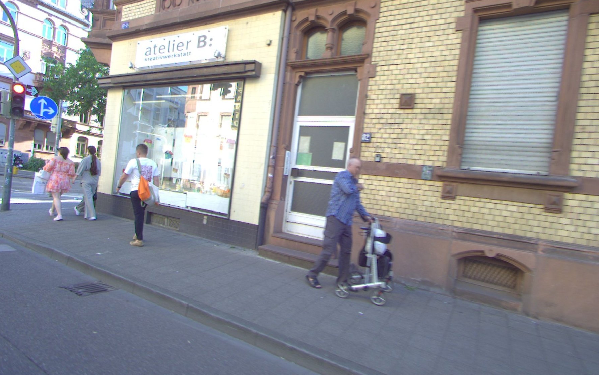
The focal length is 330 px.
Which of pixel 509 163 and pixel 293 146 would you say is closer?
pixel 509 163

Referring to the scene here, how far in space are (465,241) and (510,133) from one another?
158cm

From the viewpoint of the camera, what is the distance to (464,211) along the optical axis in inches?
186

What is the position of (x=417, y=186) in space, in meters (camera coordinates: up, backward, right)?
(0.02, -5.06, 1.81)

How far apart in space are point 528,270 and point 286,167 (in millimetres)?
4055

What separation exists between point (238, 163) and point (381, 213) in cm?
294

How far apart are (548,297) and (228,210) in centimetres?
530

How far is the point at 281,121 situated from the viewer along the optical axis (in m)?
6.29

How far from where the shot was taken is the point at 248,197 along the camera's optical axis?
642 centimetres

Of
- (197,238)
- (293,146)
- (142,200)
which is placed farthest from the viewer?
(197,238)

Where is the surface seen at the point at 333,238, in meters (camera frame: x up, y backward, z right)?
(-0.66, -4.45, 0.46)

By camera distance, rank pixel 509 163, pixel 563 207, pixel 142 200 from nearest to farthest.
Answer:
pixel 563 207 < pixel 509 163 < pixel 142 200

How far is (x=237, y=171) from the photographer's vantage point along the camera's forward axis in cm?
656

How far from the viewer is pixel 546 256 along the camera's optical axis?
4147 millimetres

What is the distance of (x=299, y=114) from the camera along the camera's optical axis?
6.42 m

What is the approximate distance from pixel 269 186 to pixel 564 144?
175 inches

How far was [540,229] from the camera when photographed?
4279 mm

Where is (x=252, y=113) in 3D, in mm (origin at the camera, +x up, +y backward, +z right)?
(1380, -6430, -918)

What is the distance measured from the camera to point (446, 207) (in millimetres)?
4835

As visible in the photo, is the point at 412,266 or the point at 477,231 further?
the point at 412,266

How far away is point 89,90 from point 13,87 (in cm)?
1169

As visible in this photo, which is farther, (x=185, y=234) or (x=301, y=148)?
(x=185, y=234)

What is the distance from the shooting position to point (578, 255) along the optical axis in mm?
4027
